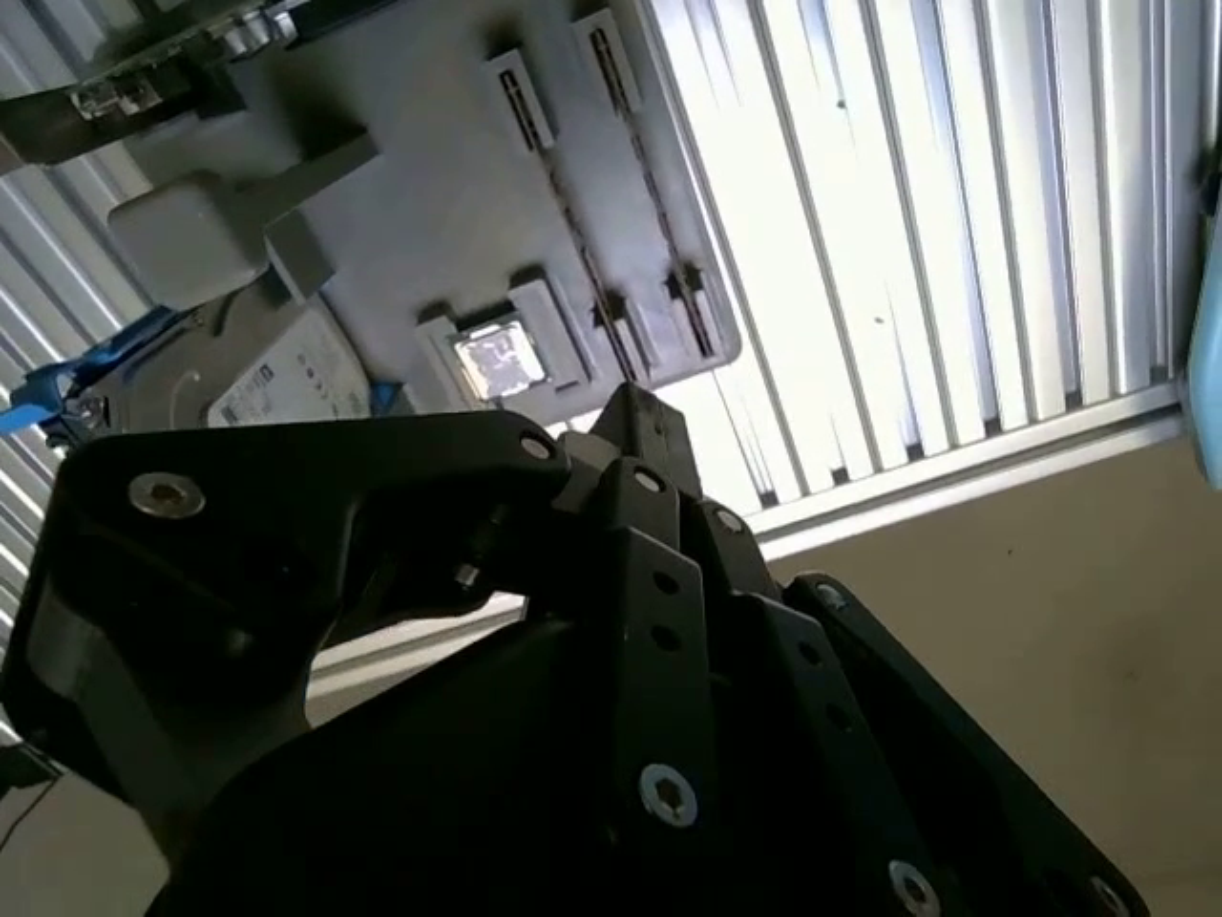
The small square silver CPU chip lies at roughly 14 inches from the camera.
